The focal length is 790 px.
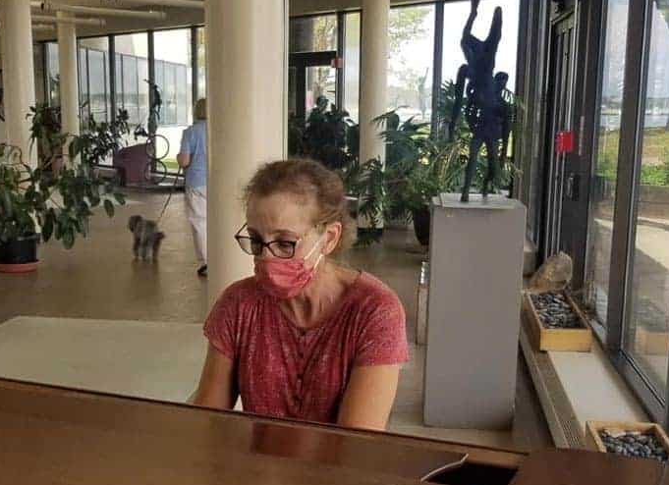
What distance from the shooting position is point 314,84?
11.7m

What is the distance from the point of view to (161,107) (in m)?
15.1

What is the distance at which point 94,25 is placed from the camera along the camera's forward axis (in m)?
15.5

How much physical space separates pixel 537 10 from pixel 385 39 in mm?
1811

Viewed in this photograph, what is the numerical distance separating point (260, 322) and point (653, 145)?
2.60m

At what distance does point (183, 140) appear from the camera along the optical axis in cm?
678

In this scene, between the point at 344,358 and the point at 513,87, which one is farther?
the point at 513,87

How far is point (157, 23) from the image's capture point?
14.7m

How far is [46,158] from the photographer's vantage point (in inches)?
311

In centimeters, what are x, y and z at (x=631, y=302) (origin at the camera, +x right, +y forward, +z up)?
(152, 406, -31)

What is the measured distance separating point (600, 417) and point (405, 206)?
5.33 m

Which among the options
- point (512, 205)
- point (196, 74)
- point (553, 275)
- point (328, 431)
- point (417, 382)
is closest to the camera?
point (328, 431)

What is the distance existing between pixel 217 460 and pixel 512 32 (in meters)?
9.05

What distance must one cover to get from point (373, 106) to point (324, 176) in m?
7.70

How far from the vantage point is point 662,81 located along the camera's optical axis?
359 centimetres

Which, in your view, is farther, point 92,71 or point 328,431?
point 92,71

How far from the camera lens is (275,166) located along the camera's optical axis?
1710 mm

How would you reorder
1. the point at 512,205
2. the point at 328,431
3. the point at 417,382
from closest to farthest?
the point at 328,431
the point at 512,205
the point at 417,382

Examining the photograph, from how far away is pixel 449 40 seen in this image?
405 inches

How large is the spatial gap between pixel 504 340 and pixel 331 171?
227 centimetres

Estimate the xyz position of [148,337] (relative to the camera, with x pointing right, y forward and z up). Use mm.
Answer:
(-1160, 4919, -592)

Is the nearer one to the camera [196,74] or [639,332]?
[639,332]

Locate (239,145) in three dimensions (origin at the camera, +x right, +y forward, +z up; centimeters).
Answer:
(-44, 365, 45)
